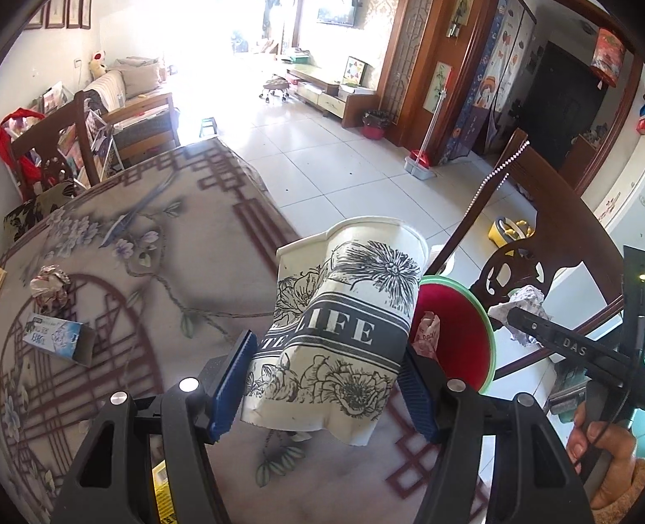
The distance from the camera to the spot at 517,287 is 43 centimeters.
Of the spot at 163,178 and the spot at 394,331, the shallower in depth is the spot at 394,331.
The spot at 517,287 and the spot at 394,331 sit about 54 centimeters from each other.
